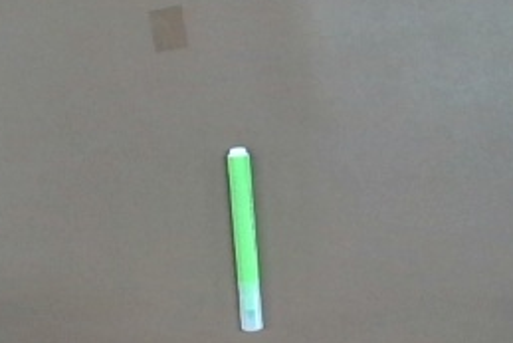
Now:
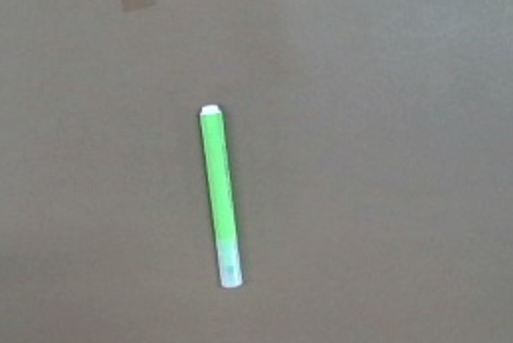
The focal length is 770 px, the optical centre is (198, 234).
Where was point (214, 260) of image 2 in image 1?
[236, 303]
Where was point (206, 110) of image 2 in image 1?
[234, 152]
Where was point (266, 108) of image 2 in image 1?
[293, 152]
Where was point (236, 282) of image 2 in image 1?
[257, 326]
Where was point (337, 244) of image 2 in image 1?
[359, 291]
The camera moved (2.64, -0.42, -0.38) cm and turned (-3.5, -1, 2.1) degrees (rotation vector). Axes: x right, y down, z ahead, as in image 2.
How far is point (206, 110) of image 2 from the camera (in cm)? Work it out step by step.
Same point in image 1: (234, 152)
Lens distortion: small
With the camera's turn undone = (234, 152) rotated by (3.5, 1, -2.1) degrees = (244, 102)
Disparity in x = 244 − 206 = 38 px
Pixels from centre = 244 − 198 = 46 px
Depth = (focal length × move right − pixels from centre × move ahead) ÷ disparity = (770 × 2.64 − 46 × (-0.38)) ÷ 38 = (2032.8 − (-17.48)) ÷ 38 = 2050.28 ÷ 38 = 54.0 cm
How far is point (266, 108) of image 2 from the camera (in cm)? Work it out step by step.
Same point in image 1: (293, 152)
Lens distortion: small
With the camera's turn undone = (293, 152) rotated by (3.5, 1, -2.1) degrees = (304, 100)
Disparity in x = 304 − 266 = 38 px
Pixels from centre = 304 − 198 = 106 px
Depth = (focal length × move right − pixels from centre × move ahead) ÷ disparity = (770 × 2.64 − 106 × (-0.38)) ÷ 38 = (2032.8 − (-40.28)) ÷ 38 = 2073.08 ÷ 38 = 54.6 cm
